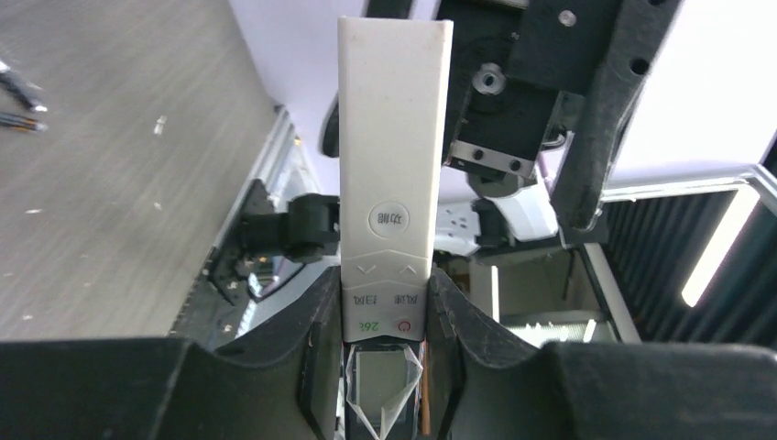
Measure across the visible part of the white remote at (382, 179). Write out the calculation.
Real size: about 2.8 cm
Opposite edges: (341, 179), (438, 179)
Size in pixels = 438 - 341 = 97 px
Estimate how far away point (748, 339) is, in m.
2.50
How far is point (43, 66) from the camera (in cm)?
30.9
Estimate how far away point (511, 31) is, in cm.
19.3
